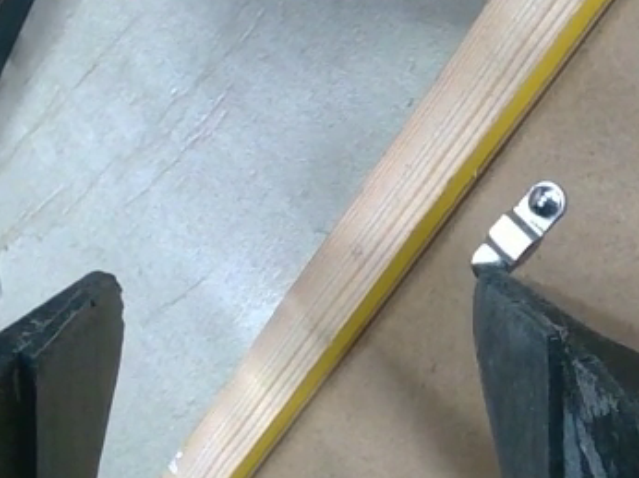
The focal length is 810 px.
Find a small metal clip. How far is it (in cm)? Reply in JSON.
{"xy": [518, 231], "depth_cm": 14.9}
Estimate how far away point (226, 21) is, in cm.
20.9
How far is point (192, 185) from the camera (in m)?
0.216
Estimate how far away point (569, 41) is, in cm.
14.2
